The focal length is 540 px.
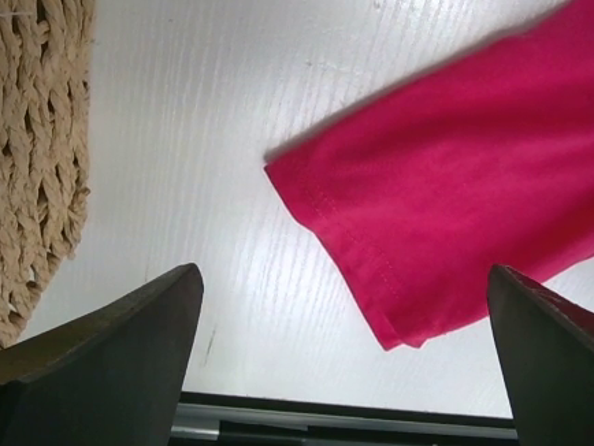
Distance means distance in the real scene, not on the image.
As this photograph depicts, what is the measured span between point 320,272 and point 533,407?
0.619ft

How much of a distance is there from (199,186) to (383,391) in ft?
0.639

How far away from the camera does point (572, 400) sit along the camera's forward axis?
9.0 cm

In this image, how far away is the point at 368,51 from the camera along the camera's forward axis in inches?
8.82

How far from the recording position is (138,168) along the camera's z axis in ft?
0.833

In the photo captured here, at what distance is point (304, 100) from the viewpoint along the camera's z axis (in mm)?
237

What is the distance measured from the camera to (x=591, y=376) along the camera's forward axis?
8.2 centimetres

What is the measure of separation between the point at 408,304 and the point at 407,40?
13.8 cm

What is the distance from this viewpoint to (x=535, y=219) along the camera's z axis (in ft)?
0.861

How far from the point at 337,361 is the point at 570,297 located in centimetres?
14.9

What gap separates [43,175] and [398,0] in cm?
15.1

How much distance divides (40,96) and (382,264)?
6.81 inches

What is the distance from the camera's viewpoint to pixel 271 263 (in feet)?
0.951

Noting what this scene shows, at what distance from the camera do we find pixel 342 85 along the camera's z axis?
0.233 meters

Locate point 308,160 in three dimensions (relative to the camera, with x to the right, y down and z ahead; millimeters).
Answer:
(6, -28, 243)

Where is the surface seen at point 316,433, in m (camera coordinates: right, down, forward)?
(0.015, 0.150, 0.386)

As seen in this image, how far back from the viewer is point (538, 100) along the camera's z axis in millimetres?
226

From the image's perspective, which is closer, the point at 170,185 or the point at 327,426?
the point at 170,185

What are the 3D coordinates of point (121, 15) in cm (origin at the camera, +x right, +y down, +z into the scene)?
(-6.8, -8.1, 21.4)

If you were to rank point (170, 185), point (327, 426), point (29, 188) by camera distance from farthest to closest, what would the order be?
1. point (327, 426)
2. point (170, 185)
3. point (29, 188)

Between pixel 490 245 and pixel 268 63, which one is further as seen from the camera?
pixel 490 245

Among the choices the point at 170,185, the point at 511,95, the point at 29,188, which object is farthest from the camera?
the point at 170,185

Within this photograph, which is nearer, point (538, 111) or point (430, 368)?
point (538, 111)
